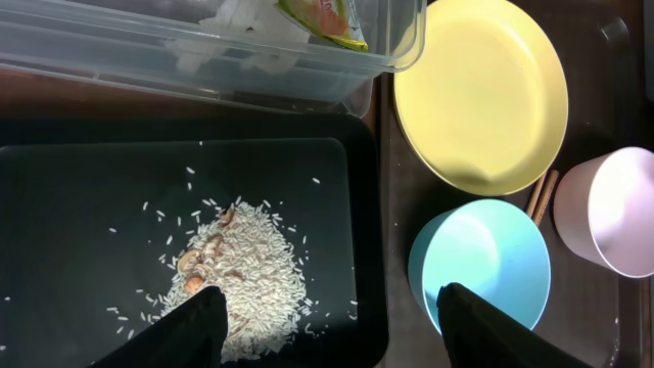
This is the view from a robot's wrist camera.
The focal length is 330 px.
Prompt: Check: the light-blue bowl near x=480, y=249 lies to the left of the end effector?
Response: no

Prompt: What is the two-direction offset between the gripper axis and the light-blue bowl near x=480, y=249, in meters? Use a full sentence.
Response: The in-plane displacement from the gripper axis to the light-blue bowl near x=480, y=249 amounts to 0.135 metres to the right and 0.109 metres down.

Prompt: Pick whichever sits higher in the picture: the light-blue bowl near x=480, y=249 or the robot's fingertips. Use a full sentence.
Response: In the picture, the light-blue bowl near x=480, y=249 appears higher than the robot's fingertips.

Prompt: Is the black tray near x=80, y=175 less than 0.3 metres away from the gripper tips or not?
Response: yes

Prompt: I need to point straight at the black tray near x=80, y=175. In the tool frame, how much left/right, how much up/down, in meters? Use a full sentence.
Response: The in-plane displacement from the gripper axis to the black tray near x=80, y=175 amounts to 0.173 metres to the left and 0.022 metres down.

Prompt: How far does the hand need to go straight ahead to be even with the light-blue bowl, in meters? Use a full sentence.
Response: In the gripper's forward direction, the gap from the tips to the light-blue bowl measures 0.168 metres.

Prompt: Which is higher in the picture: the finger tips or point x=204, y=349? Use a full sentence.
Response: The finger tips are higher in the picture.

